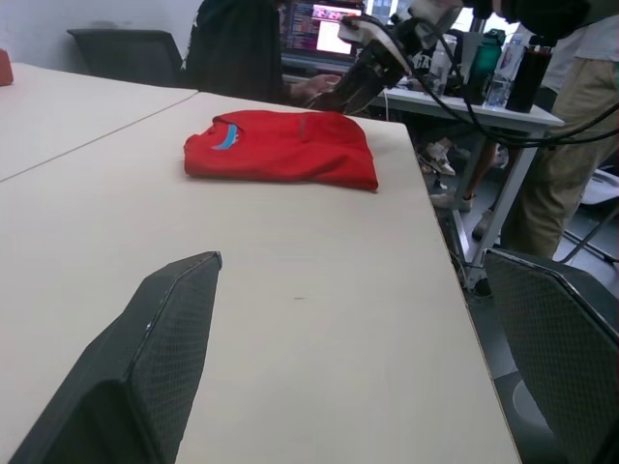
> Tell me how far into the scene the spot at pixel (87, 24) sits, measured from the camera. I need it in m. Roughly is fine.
From the lens, the spot at pixel (87, 24) is about 0.86 m away.
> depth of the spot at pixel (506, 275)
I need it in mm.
Measured from the camera, the spot at pixel (506, 275) is 91 mm away.
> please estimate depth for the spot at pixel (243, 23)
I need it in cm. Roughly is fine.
The range from the camera to the spot at pixel (243, 23) is 90 cm.
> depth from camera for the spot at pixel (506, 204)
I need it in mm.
From the viewpoint of this photo, the spot at pixel (506, 204) is 1151 mm away.
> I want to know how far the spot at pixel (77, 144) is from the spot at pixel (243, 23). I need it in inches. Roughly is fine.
A string stretched from the spot at pixel (77, 144) to the spot at pixel (243, 23) would measure 25 in.
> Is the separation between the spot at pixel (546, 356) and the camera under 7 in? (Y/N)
Y
